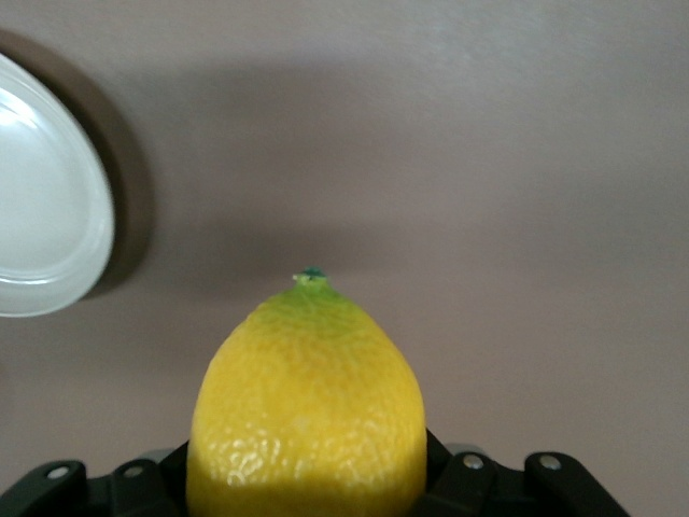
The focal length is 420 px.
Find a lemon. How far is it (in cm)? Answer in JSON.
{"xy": [309, 422], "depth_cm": 9.2}
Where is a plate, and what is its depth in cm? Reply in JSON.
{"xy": [56, 198], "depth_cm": 29.3}
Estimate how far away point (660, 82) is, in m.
0.25
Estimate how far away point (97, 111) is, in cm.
27.5
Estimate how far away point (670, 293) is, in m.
0.31
